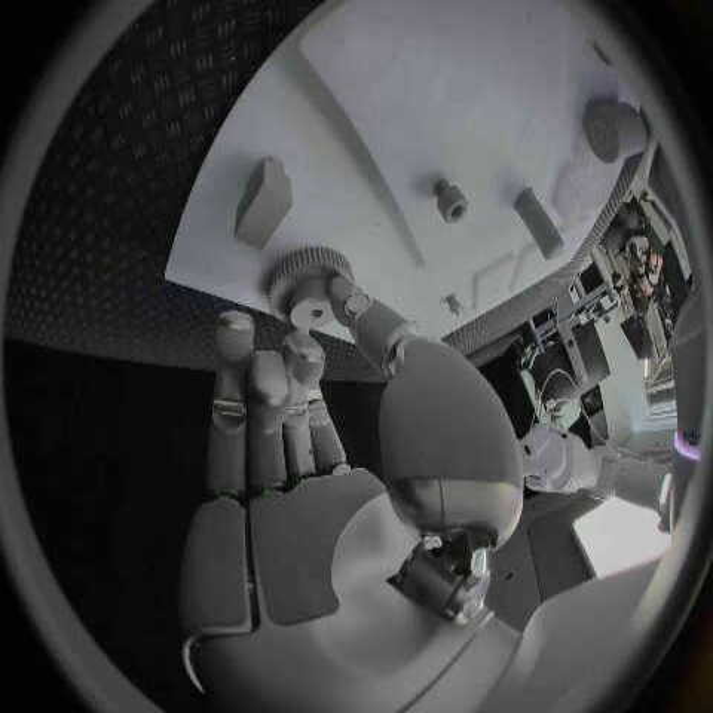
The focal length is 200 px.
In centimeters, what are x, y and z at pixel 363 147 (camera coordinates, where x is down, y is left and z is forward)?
(-7.2, -0.5, 6.9)

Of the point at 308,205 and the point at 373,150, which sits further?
the point at 308,205

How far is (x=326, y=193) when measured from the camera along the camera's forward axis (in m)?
0.085

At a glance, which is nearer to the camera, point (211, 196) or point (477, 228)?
point (211, 196)

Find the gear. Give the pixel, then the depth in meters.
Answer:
[308, 284], 0.122 meters

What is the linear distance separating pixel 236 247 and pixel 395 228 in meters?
0.094

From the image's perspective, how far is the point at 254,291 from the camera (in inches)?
4.96

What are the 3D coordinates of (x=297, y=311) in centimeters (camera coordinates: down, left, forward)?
(-2.3, 3.5, 12.7)

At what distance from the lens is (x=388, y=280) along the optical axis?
0.161 meters

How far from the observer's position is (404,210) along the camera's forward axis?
90 mm

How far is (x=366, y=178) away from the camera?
82mm

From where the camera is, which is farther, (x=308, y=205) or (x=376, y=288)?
(x=376, y=288)

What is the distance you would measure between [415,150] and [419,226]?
0.133ft

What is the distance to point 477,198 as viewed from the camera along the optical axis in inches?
3.52

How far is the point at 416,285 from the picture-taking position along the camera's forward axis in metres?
0.180

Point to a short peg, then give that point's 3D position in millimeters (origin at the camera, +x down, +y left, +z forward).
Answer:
(447, 198), at (-56, -43, 73)

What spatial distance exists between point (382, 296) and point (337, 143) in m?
0.124

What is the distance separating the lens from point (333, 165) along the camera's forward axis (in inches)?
2.90

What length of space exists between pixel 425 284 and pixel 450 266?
2.8 cm
